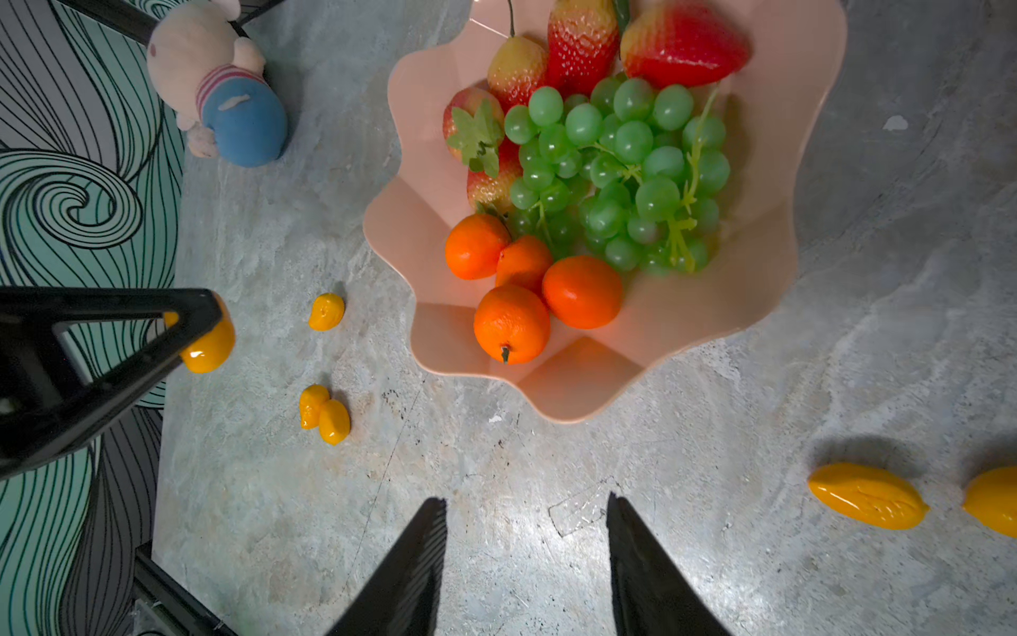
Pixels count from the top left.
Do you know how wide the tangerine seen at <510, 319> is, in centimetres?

Approximately 4.1 centimetres.

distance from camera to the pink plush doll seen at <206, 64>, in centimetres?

The pink plush doll seen at <206, 64> sits about 37.0 centimetres away.

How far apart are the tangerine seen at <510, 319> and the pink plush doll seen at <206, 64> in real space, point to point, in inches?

Roughly 17.5 inches in a straight line.

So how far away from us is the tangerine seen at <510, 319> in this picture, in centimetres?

18.2 centimetres, roughly.

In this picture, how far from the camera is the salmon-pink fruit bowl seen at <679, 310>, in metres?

Close to 0.171 metres.

